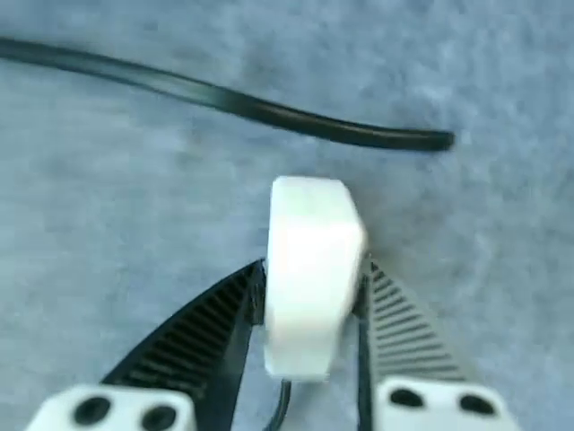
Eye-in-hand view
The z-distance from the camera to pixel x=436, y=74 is 0.101 metres.
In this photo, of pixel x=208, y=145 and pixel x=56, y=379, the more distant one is pixel x=56, y=379.
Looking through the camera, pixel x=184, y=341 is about 0.094 metres away.
